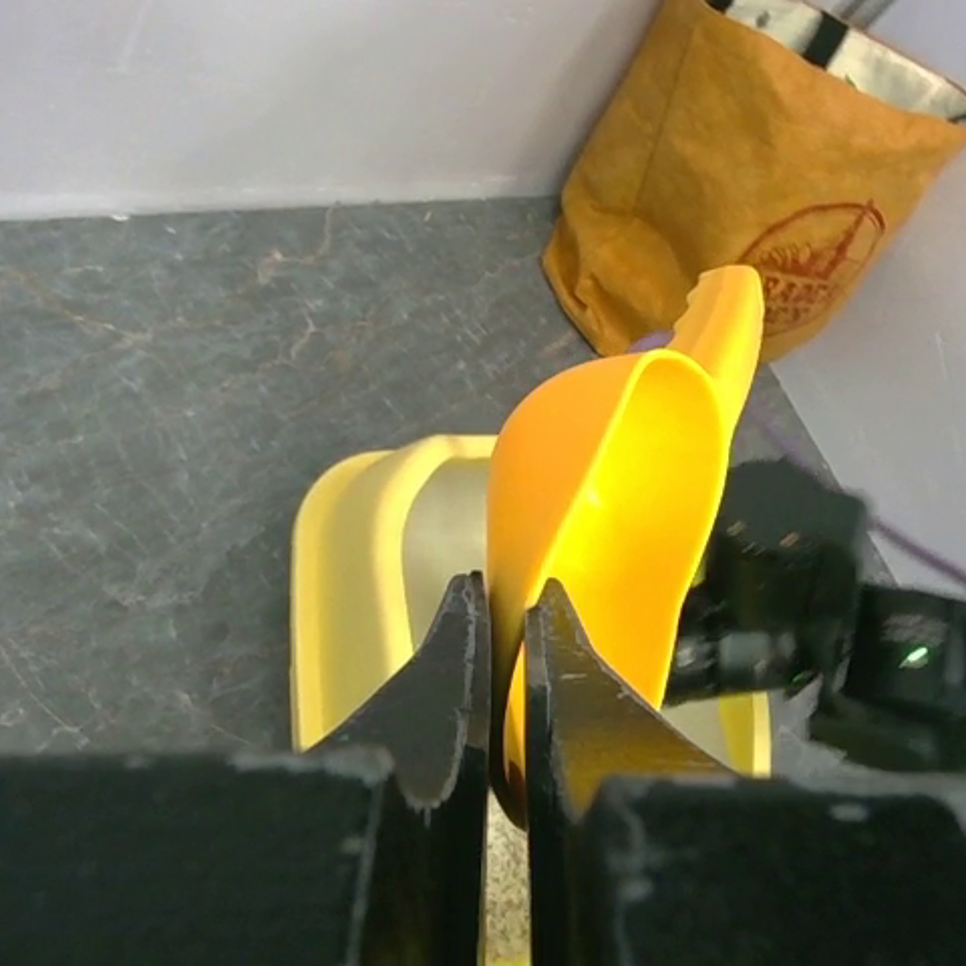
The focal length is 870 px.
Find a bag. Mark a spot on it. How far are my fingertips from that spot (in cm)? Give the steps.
Where the fingertips would meet: pixel (512, 594), depth ~ 14.9 cm
Bag: pixel (773, 141), depth ~ 64.4 cm
Forward = object depth - fingertip depth = 64.4 - 14.9 = 49.5 cm
Right of the fingertips ~ 18.8 cm
Down from the fingertips ~ -27.4 cm
Straight-line distance = sqrt(forward**2 + right**2 + down**2) = sqrt(49.5**2 + 18.8**2 + (-27.4)**2) = 59.6 cm
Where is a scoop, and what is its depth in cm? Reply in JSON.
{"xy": [576, 477], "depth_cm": 15.3}
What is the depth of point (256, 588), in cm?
53.4
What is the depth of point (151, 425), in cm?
54.5
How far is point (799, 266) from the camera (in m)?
0.73
